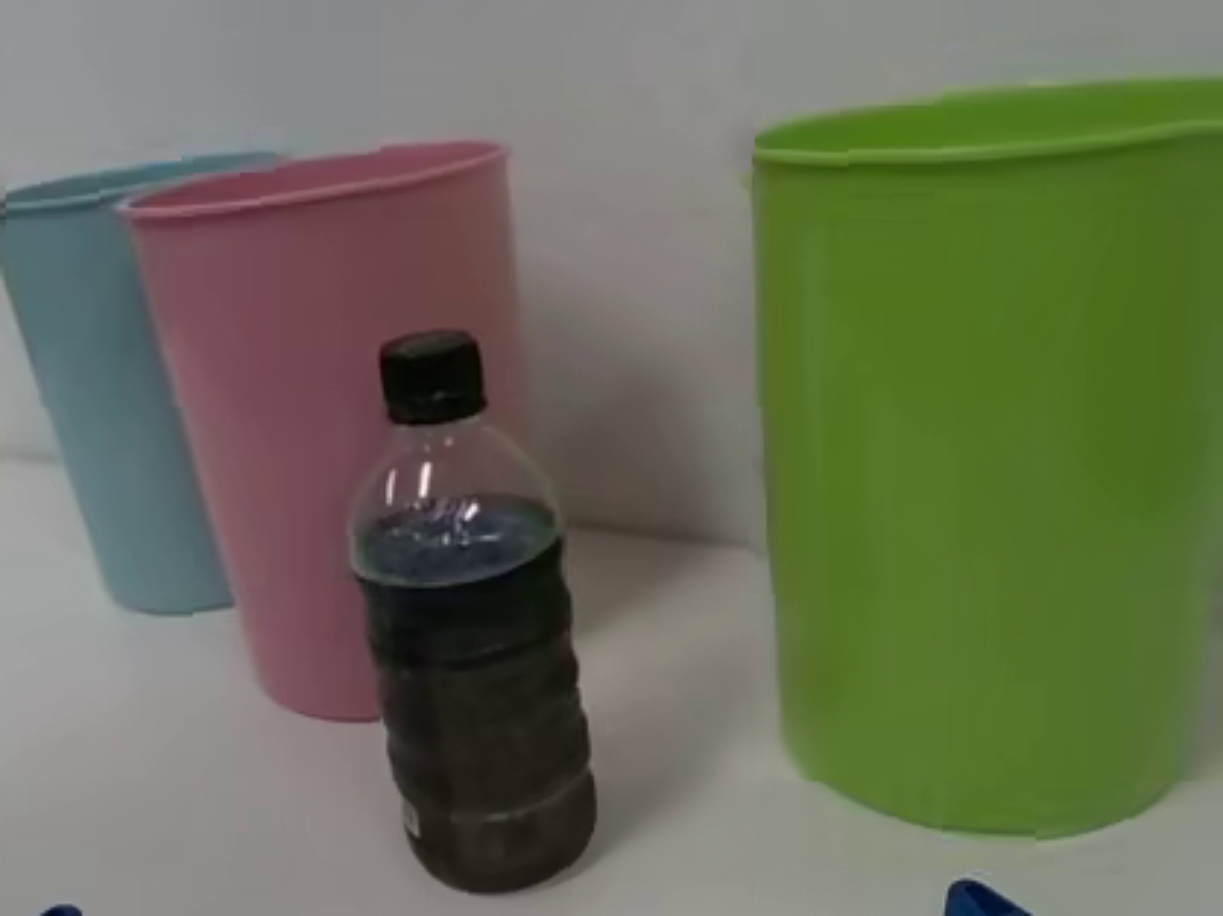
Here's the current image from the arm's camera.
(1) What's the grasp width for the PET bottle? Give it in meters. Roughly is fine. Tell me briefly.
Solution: Probably around 0.07 m.
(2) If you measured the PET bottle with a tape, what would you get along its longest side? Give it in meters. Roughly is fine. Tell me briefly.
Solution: 0.18 m, roughly.
